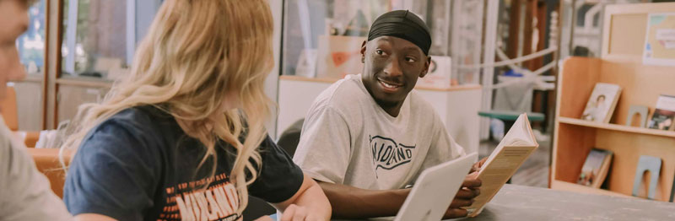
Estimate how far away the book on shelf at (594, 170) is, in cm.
379.5
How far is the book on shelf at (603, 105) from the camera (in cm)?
368.8
